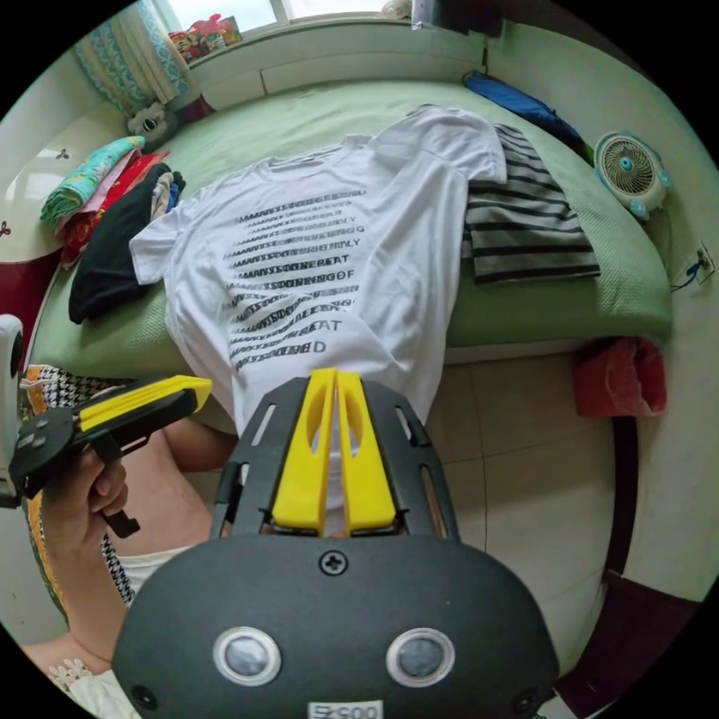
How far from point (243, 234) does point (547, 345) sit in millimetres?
933

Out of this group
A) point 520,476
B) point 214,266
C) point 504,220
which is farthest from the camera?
point 520,476

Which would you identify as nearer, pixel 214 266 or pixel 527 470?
pixel 214 266

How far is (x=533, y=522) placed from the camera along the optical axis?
58.8 centimetres

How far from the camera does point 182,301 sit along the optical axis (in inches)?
14.00

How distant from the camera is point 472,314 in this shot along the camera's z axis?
331 millimetres

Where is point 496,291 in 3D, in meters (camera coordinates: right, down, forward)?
(0.201, -0.101, 0.318)

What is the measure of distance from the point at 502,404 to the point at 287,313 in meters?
0.754

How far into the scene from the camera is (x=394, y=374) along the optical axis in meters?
0.276

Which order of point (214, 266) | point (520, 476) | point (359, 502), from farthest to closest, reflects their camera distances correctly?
point (520, 476) → point (214, 266) → point (359, 502)

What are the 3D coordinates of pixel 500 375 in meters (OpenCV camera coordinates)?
(0.492, 0.049, 0.765)

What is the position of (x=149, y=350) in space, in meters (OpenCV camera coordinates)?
(-0.426, -0.027, 0.373)

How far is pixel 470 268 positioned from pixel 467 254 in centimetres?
2.1

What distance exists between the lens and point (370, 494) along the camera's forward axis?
0.063 meters

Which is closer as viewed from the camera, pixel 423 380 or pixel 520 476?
pixel 423 380

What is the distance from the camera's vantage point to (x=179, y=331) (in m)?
0.355

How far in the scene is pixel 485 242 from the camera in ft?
0.952

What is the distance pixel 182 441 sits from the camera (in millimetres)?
367

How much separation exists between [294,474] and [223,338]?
34.3cm

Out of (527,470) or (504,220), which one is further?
(527,470)

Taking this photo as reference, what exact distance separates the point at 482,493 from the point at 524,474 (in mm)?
170

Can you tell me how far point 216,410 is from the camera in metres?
0.763

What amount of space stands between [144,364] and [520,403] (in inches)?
42.80
